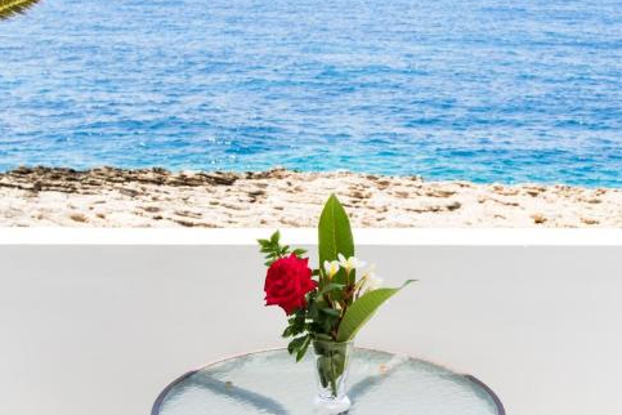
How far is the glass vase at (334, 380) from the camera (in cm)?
198.6
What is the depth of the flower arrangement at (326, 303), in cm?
193.3
